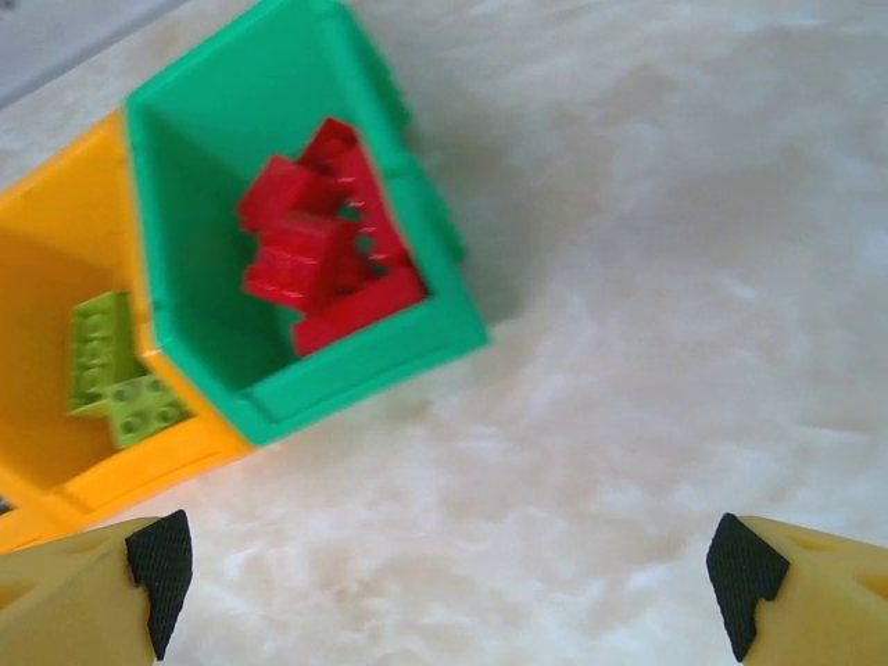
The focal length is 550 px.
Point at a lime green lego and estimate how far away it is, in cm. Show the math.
Location: (103, 361)
Edges: (104, 415), (110, 293)
Span in pixels = sqrt((110 - 104)^2 + (415 - 293)^2) = 122 px
True span ≈ 6.9 cm
Depth = focal length * true span / span in pixels = 550 * 6.9 / 122 = 31.1 cm
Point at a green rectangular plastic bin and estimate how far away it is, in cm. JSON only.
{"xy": [247, 97], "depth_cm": 28.0}
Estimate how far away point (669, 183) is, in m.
0.237
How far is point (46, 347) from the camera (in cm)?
30.4
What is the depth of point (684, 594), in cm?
19.9
